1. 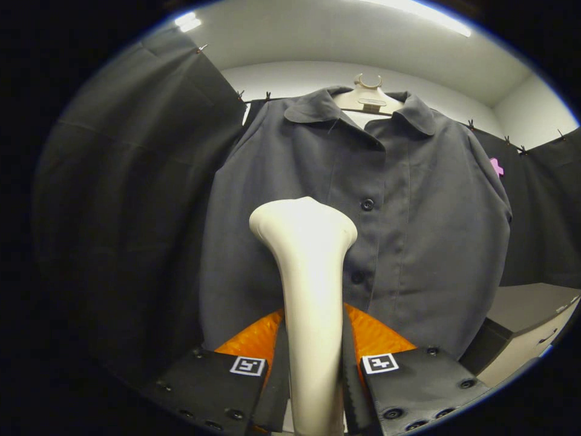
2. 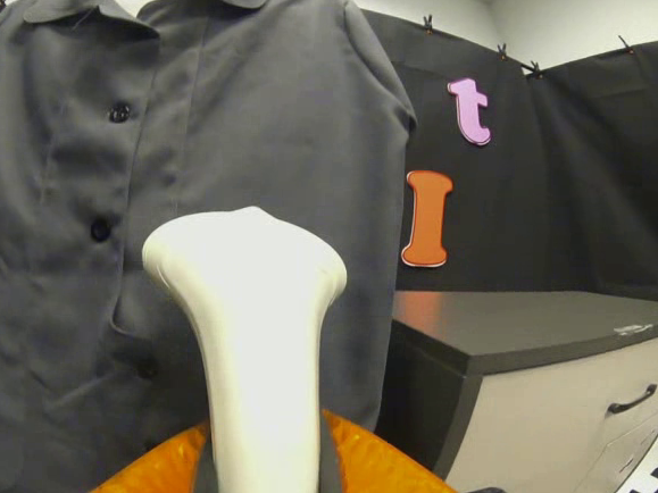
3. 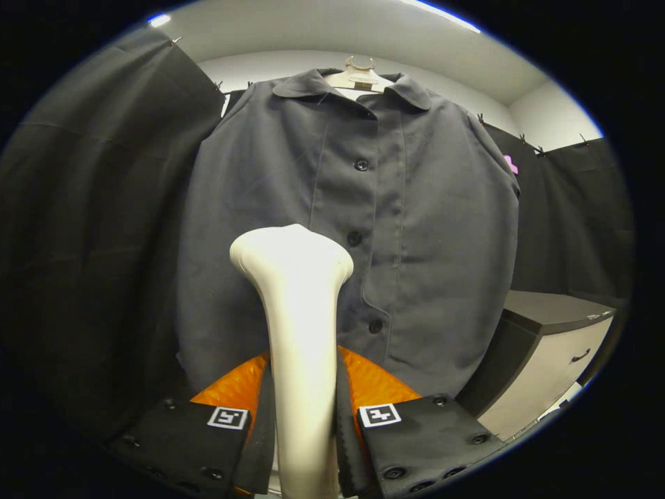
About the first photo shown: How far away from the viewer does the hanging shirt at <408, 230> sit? 209 millimetres
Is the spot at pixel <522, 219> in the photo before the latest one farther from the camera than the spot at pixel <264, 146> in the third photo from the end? Yes
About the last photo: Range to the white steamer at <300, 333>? 113 millimetres
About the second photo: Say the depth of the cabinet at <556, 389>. 248 millimetres
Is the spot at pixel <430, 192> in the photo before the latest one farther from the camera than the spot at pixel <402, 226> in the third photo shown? Yes
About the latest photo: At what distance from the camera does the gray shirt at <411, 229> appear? 246 millimetres
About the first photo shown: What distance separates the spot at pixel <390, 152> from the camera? 236 millimetres
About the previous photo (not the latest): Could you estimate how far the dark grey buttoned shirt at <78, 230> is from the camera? 211 millimetres
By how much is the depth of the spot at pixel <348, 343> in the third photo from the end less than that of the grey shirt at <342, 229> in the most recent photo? 163 millimetres
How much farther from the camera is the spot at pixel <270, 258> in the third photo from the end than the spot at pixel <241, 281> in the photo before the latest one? 99 millimetres
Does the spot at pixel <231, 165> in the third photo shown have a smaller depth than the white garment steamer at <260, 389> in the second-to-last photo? No
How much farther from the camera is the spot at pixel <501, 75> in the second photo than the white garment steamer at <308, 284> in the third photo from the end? 1186 millimetres
